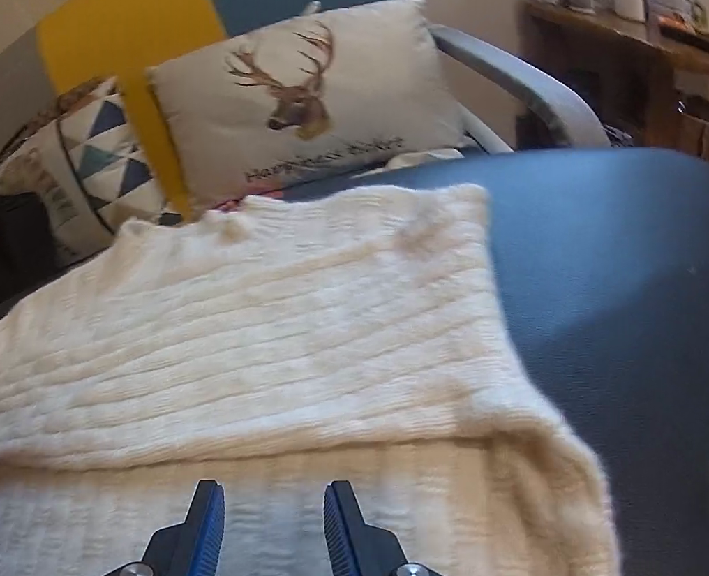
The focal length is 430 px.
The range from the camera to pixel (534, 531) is 4.9 in.
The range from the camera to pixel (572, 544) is 4.6 in.
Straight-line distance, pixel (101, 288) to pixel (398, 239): 8.9 in.
